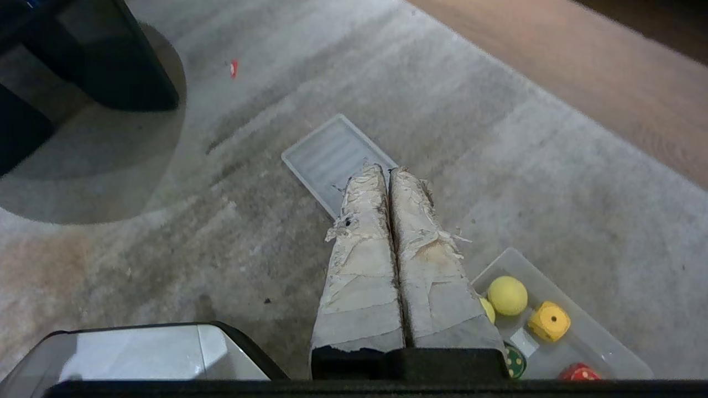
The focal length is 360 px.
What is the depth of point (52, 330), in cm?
71.7
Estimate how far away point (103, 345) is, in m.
0.454
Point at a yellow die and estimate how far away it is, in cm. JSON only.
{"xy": [549, 321], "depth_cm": 57.8}
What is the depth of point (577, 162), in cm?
75.2
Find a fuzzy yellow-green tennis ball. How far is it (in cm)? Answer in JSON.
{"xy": [507, 294], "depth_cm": 59.8}
